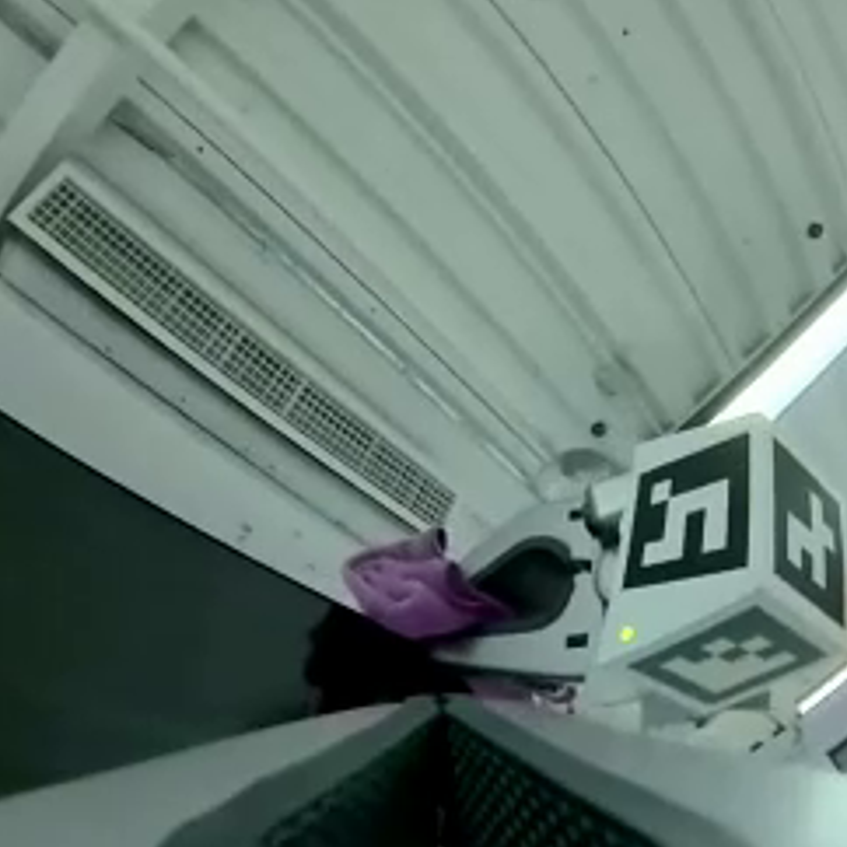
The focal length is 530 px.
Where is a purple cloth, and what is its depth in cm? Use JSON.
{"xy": [407, 586], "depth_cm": 24.9}
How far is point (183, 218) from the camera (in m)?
1.18
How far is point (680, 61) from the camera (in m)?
1.17
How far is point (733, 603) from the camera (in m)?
0.14
